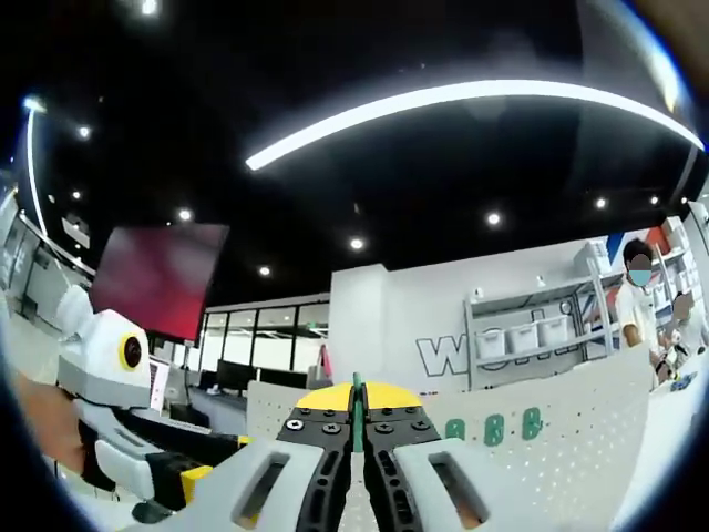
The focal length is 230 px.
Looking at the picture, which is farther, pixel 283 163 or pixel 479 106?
pixel 283 163

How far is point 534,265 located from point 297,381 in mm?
3673

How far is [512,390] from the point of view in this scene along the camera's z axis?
22.0 cm

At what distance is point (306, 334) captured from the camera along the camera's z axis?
3801 millimetres

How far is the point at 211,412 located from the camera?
1.71 meters

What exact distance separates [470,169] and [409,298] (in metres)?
1.71

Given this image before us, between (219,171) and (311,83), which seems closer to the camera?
(311,83)

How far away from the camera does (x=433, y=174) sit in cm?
219.7

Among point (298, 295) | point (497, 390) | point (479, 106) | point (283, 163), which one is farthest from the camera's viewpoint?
point (298, 295)

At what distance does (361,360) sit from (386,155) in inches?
87.28

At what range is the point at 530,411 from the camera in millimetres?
196

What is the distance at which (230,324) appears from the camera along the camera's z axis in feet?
15.57

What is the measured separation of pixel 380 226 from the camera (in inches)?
116.00

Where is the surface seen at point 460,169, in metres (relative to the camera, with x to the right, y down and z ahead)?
(1.055, -1.090, 2.084)

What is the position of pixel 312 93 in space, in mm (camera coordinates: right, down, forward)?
(-390, -1562, 1554)

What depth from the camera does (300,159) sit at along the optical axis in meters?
2.15

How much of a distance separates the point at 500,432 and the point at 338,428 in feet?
0.90
